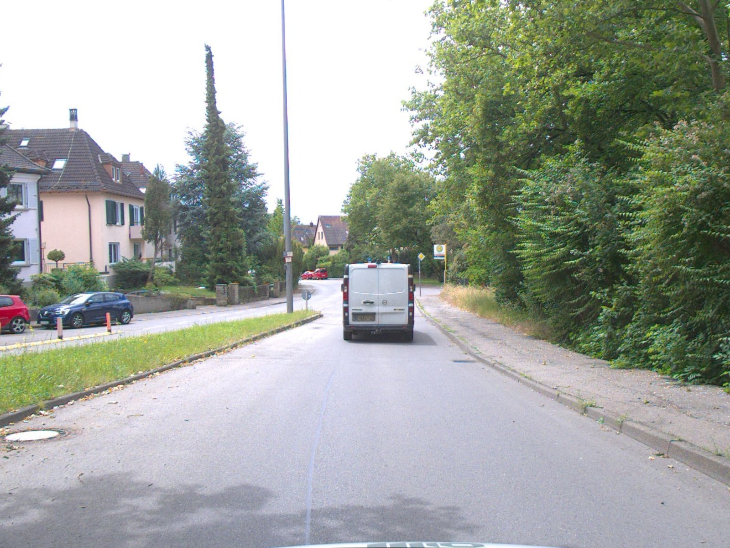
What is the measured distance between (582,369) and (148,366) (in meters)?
6.97

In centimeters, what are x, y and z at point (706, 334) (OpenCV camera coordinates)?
(526, 89, 1121)

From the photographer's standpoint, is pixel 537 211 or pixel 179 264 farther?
pixel 179 264

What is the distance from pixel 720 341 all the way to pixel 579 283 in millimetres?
6766

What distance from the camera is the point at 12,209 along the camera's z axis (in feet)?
113

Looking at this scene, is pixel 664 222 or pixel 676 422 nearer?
pixel 676 422

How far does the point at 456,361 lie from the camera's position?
48.1 feet

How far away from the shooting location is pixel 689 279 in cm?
969

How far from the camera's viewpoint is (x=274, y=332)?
2109cm

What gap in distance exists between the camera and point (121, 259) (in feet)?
179

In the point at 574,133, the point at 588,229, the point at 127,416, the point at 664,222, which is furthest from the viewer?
the point at 574,133

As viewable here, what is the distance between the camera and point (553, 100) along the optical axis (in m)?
18.4

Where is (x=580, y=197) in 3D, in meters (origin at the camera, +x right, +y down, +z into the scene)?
(4.52, -1.52, 15.36)

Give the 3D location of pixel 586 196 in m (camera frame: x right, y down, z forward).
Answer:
(4.22, -1.41, 13.91)

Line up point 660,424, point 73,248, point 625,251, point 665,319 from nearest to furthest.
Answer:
point 660,424 < point 665,319 < point 625,251 < point 73,248

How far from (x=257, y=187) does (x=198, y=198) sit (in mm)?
5145

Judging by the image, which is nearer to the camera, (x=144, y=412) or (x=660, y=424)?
(x=660, y=424)

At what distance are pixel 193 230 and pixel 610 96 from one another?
52.2 metres

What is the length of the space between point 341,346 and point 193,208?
1975 inches

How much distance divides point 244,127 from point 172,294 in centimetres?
2107

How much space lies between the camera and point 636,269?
11.8 metres

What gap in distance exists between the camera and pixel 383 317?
716 inches

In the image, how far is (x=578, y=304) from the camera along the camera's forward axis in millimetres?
16221
